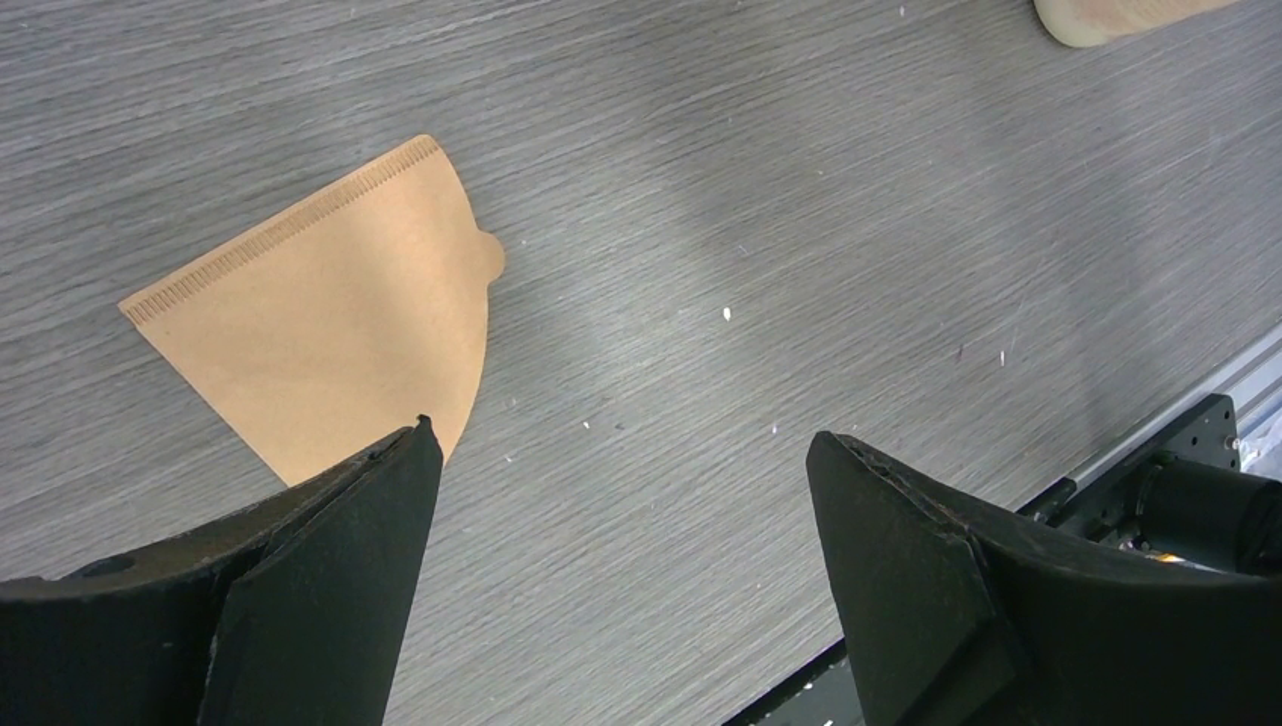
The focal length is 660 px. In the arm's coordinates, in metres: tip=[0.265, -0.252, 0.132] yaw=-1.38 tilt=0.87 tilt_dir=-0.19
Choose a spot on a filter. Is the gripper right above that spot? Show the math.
Filter: at (333, 325)
Where the gripper would land: (507, 388)
Error right in the picture ≈ -0.062 m
Error up in the picture ≈ 0.025 m
Picture right, in the arm's axes = (cos(yaw), sin(yaw)) = (cos(-1.38), sin(-1.38)) = (0.190, -0.982)
Picture up, in the arm's axes = (-sin(yaw), cos(yaw)) = (0.982, 0.190)
Move = error right × picture right + error up × picture up = -0.062 × (0.190, -0.982) + 0.025 × (0.982, 0.190) = (0.013, 0.066) m
Goal = tip + move = (0.265, -0.252) + (0.013, 0.066) = (0.278, -0.186) m
Distance to move = √(0.013² + 0.066²) = 0.067 m
Lined up (within 0.02 m)? 0.067 ≥ 0.02, so no
